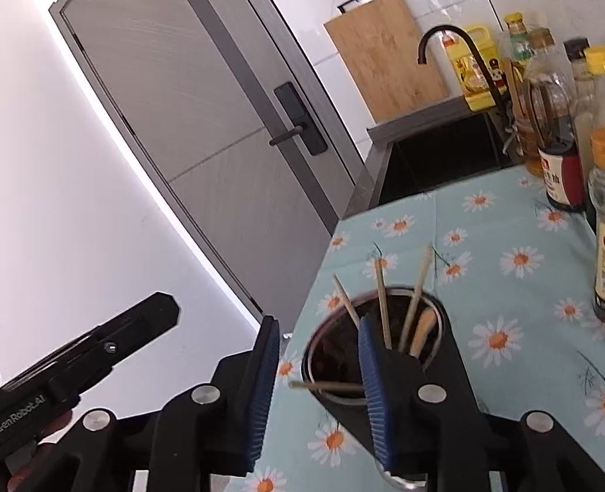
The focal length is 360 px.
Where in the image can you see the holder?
(321, 360)

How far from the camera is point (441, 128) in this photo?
969mm

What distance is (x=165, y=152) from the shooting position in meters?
1.460

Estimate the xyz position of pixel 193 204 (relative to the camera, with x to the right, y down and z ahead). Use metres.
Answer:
(-0.497, -0.187, 1.595)

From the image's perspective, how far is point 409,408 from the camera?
78 millimetres

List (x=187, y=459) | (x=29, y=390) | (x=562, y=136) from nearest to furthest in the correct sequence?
(x=187, y=459) → (x=29, y=390) → (x=562, y=136)

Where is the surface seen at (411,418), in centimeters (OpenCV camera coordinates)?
(2.5, 4.0, 7.5)

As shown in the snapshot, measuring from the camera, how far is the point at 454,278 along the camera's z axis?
1.526ft

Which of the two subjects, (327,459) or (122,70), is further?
(122,70)

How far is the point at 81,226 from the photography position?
1.274 meters

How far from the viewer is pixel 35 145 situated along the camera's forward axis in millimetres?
1132

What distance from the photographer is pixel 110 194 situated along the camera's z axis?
1.413m

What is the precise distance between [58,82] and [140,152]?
54.1 centimetres

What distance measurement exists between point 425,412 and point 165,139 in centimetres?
156.3

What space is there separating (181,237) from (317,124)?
89.5 centimetres

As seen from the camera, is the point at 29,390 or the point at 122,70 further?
the point at 122,70

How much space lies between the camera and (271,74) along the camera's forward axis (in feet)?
3.726

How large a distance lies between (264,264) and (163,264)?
0.474 m
